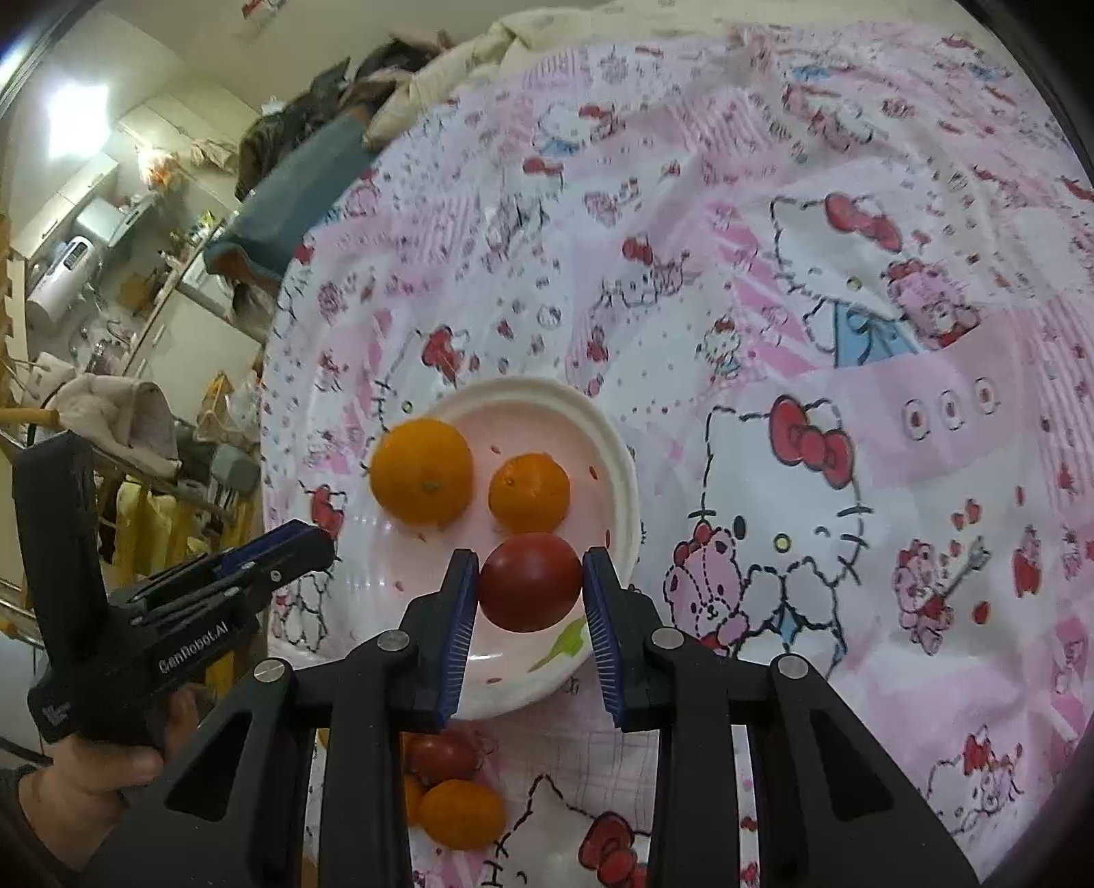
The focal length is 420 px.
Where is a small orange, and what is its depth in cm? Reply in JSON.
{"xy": [419, 473], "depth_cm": 22.8}
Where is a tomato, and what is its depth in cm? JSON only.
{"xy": [530, 580], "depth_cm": 11.1}
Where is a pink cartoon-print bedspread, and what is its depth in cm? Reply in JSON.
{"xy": [807, 260], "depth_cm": 18.4}
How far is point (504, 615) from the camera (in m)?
0.114
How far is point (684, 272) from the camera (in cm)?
23.1
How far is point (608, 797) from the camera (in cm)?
14.2
